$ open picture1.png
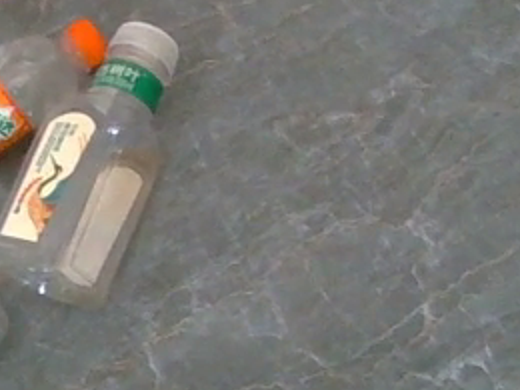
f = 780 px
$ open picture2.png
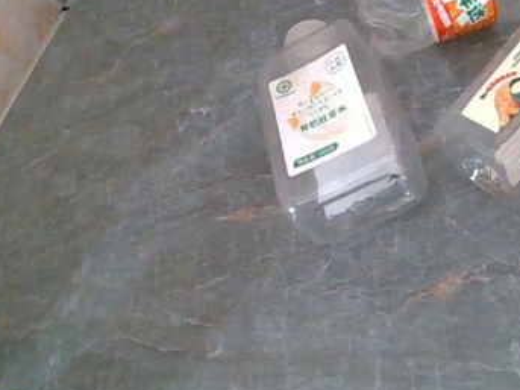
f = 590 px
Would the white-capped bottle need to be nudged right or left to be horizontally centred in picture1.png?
right
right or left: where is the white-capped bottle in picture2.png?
right
